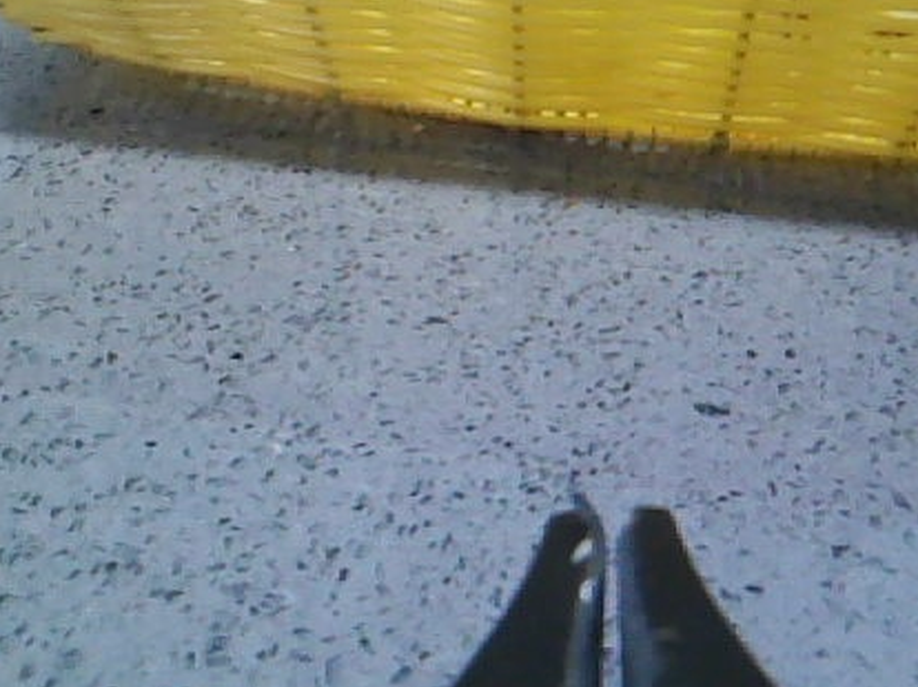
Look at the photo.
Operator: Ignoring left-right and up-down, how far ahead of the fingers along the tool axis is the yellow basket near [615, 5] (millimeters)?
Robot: About 119 mm, forward only.
